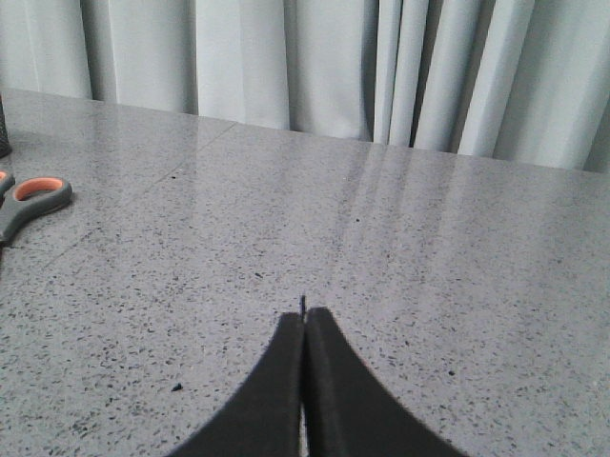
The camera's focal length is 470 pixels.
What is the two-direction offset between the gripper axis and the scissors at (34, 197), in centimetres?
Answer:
left by 20.5 cm, then down by 4.0 cm
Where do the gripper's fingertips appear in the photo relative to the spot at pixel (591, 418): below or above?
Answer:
above
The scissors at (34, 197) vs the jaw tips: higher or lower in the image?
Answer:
higher
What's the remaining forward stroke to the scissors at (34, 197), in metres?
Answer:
about 0.245 m
